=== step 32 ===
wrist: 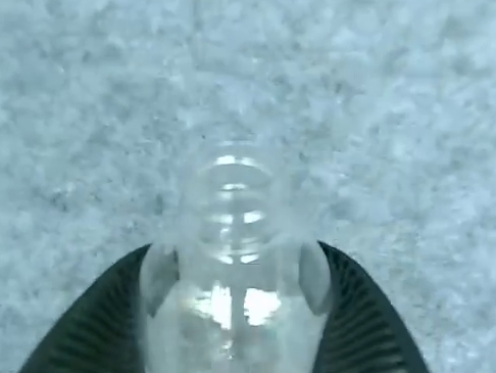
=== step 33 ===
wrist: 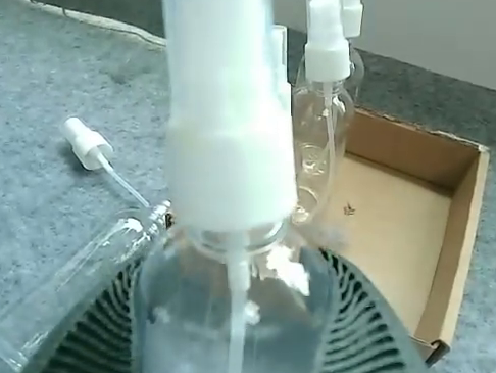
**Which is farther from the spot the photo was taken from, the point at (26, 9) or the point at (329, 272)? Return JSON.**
{"answer": "point at (26, 9)"}

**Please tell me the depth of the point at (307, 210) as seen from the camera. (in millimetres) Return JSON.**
{"answer_mm": 309}

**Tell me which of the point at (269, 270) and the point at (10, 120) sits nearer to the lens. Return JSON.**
{"answer": "point at (269, 270)"}

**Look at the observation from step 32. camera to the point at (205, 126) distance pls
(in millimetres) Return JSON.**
{"answer_mm": 115}

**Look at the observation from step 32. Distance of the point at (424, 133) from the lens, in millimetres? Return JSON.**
{"answer_mm": 112}

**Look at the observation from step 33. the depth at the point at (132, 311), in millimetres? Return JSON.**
{"answer_mm": 98}

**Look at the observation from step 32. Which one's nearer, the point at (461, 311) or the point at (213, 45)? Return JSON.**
{"answer": "point at (213, 45)"}

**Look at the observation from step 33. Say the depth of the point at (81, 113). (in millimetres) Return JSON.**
{"answer_mm": 369}

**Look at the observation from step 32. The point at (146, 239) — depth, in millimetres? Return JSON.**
{"answer_mm": 136}

